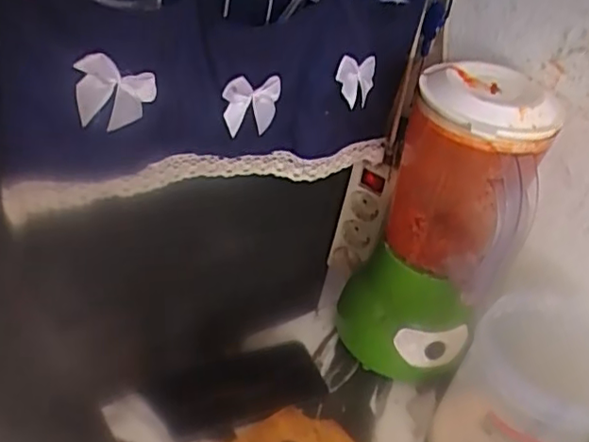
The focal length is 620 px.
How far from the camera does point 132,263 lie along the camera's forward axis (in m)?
0.72

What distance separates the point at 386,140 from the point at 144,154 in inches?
10.55

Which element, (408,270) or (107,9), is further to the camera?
(408,270)

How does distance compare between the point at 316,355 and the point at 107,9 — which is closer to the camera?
the point at 107,9

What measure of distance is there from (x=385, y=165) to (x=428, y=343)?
190 millimetres

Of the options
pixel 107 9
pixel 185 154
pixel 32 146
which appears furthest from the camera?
pixel 185 154

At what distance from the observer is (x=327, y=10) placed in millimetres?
448

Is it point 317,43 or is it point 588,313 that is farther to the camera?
point 588,313

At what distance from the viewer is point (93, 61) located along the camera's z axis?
1.173 feet

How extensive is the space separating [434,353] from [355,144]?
0.728 ft

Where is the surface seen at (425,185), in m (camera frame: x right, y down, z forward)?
(0.114, -0.031, 0.540)

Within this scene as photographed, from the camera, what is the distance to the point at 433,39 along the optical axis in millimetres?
572

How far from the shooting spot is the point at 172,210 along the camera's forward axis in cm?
65.6

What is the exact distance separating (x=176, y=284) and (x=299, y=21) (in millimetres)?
424

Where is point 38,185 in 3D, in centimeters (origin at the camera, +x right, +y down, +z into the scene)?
(-18.3, -2.5, 44.2)

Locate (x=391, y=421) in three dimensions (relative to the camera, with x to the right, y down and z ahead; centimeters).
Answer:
(9.7, 20.0, 61.9)

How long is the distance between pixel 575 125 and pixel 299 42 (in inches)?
9.31

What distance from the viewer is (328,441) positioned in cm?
58.0

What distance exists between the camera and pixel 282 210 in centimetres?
70.6

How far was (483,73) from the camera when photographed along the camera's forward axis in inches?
20.23

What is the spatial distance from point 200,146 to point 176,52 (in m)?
0.09

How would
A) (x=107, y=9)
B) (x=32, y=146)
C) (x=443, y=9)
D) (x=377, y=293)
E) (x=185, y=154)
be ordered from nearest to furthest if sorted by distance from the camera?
(x=107, y=9), (x=32, y=146), (x=185, y=154), (x=443, y=9), (x=377, y=293)

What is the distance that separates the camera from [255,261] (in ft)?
2.54
